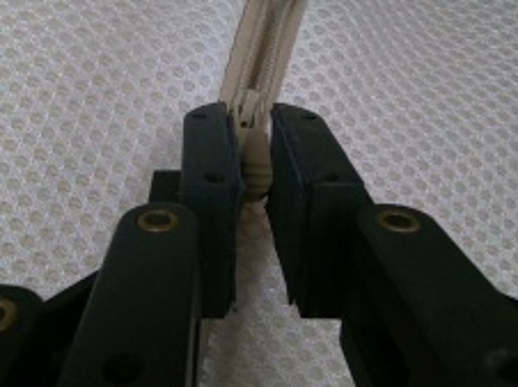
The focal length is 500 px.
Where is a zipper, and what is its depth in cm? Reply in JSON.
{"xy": [267, 30], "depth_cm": 13.2}
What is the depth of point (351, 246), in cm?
7.3
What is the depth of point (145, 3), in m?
0.132
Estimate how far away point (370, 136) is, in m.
0.127
